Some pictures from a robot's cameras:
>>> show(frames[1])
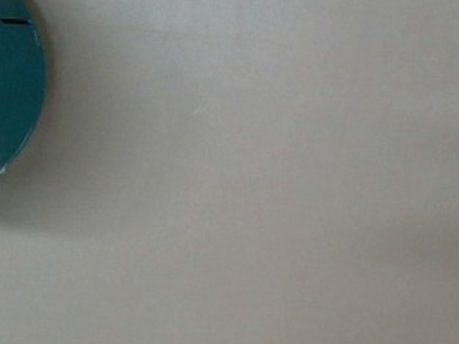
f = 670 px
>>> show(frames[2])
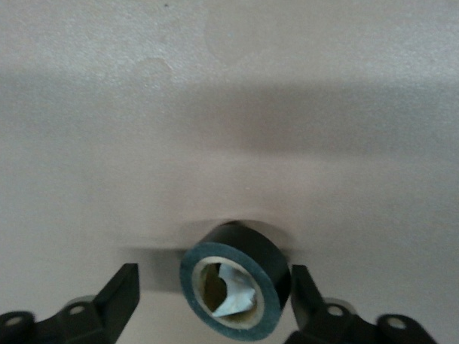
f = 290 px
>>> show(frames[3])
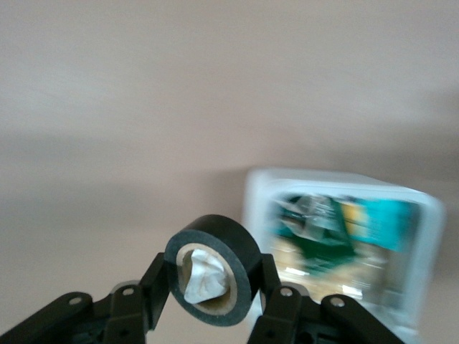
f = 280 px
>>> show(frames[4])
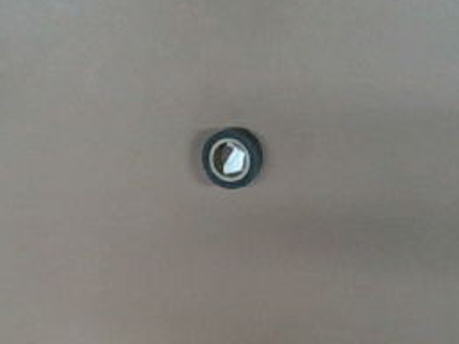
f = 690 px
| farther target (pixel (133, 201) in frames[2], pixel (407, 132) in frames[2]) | pixel (133, 201) in frames[2] |
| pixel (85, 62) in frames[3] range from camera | 0.30 metres |
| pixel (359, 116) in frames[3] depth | 0.33 metres |
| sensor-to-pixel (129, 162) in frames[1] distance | 0.65 metres |
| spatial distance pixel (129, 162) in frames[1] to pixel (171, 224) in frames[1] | 0.07 metres |
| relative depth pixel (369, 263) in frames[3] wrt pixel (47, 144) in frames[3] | -0.07 metres |
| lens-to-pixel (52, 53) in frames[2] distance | 0.13 metres |
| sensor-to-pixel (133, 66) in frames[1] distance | 0.63 metres |
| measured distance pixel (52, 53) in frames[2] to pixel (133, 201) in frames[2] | 0.08 metres |
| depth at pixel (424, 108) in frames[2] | 0.12 metres |
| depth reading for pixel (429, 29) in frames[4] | 0.63 metres |
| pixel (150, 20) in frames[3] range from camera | 0.30 metres |
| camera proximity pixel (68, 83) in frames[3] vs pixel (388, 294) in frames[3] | pixel (388, 294) in frames[3] |
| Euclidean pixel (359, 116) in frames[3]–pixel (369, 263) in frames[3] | 0.17 metres |
